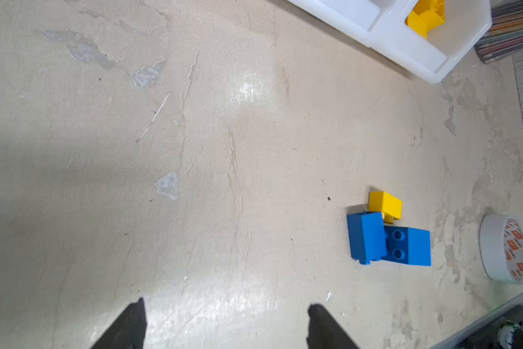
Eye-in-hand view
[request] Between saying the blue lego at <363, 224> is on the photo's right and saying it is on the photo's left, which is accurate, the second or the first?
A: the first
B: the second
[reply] A
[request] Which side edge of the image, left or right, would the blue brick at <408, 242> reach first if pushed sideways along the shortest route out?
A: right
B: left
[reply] A
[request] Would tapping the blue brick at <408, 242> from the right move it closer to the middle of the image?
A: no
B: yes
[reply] B
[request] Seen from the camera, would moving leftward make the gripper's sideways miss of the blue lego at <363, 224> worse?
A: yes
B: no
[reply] A
